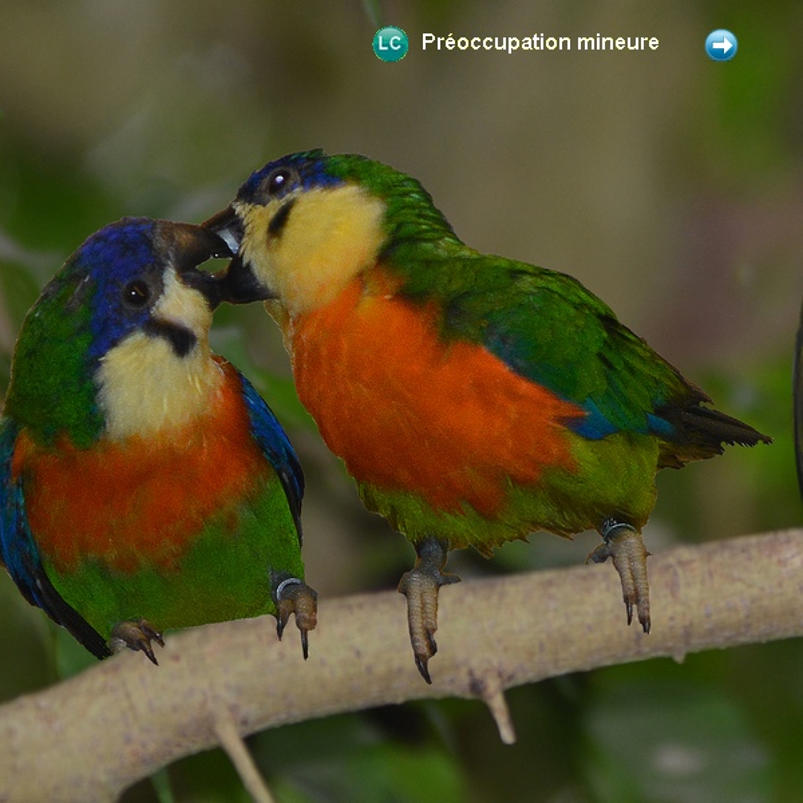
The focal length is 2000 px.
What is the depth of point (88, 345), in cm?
43.0
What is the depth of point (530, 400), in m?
0.429
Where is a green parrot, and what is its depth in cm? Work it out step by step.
Location: (462, 375)
Edges: (237, 194), (647, 552)
Span in pixels = sqrt((647 - 237)^2 + (552 - 194)^2) = 544 px
True span ≈ 11.6 cm
Depth = focal length * true span / span in pixels = 2000 * 11.6 / 544 = 42.6 cm
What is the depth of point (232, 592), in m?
0.469
